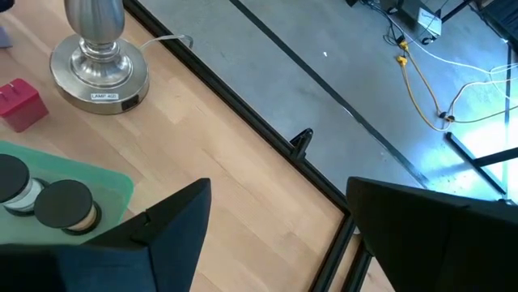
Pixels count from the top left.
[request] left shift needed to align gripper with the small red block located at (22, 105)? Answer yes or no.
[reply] yes
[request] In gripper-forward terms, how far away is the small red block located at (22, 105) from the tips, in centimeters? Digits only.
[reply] 21.3
